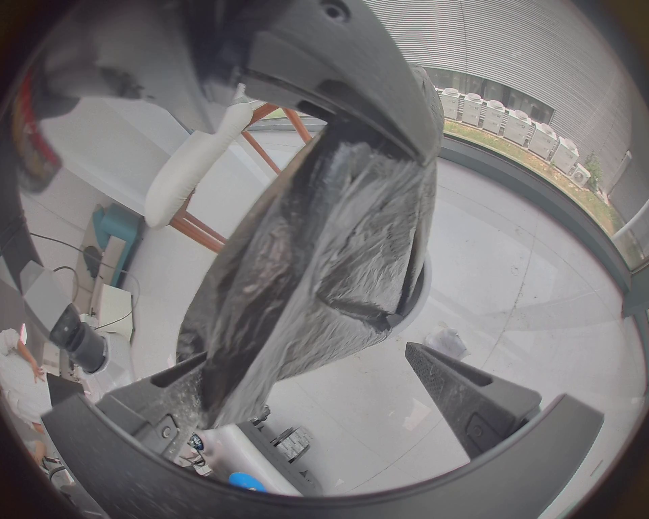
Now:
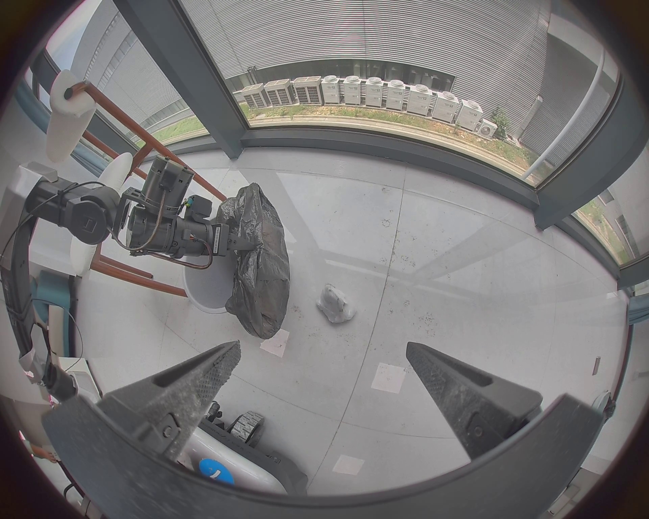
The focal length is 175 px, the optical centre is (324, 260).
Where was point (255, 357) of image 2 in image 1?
[332, 375]
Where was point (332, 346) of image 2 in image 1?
[423, 390]
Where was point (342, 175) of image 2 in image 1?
[477, 200]
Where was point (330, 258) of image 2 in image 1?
[452, 292]
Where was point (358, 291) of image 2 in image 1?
[471, 339]
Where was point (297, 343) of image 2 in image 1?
[386, 375]
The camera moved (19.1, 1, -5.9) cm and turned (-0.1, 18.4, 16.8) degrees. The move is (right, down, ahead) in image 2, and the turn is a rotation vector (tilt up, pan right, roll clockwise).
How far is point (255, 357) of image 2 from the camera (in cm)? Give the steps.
In image 1: (332, 375)
Lens distortion: too large to triangulate
Depth ~ 50.3 cm
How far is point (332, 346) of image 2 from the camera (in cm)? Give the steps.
In image 1: (423, 390)
Lens distortion: too large to triangulate
Depth ~ 48.0 cm
